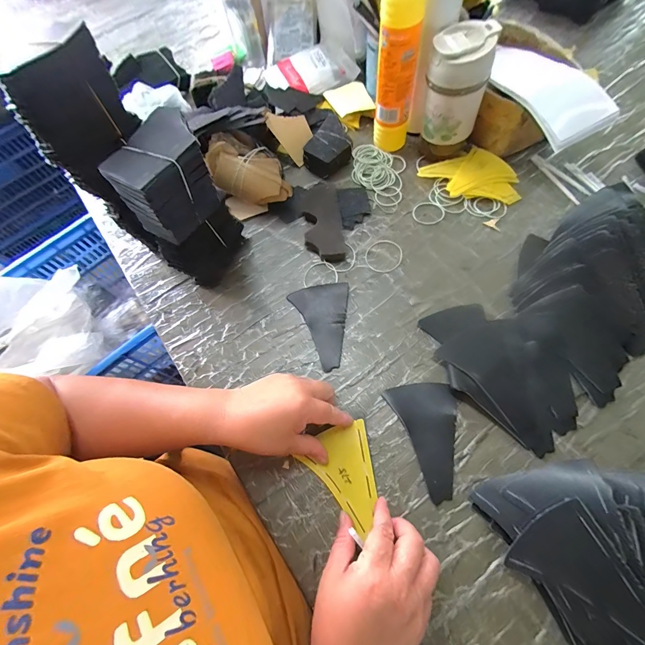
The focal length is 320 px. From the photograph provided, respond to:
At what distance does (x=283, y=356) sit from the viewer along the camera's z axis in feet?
1.360

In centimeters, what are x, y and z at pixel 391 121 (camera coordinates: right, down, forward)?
(10.8, -31.6, 50.0)

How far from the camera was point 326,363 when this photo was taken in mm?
406

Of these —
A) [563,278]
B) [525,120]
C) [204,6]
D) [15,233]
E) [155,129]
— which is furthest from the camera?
[15,233]

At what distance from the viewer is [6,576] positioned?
15.8 cm

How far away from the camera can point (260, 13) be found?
24.41 inches

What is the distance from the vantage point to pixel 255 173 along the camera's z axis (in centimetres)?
46.0

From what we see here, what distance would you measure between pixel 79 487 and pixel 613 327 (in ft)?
1.741

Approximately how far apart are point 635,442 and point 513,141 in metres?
0.429

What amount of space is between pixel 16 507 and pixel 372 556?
0.253 metres

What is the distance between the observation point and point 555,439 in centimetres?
34.3

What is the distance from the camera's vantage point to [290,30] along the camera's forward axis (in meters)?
0.616

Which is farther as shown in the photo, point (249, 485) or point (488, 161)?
point (488, 161)

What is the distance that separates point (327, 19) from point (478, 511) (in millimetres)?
791

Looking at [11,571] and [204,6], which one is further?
[204,6]

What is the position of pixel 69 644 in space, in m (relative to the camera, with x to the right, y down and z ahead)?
(-0.124, 0.158, 0.157)

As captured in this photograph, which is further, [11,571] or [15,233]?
[15,233]

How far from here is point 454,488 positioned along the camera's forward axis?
33.5 centimetres

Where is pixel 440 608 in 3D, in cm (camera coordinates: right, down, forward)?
(10.9, 26.4, 29.4)

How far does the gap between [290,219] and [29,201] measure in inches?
48.35

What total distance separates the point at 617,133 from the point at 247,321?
0.647 meters

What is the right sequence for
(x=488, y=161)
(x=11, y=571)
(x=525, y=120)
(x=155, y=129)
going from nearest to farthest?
(x=11, y=571) < (x=155, y=129) < (x=525, y=120) < (x=488, y=161)

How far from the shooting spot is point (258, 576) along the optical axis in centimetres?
30.6
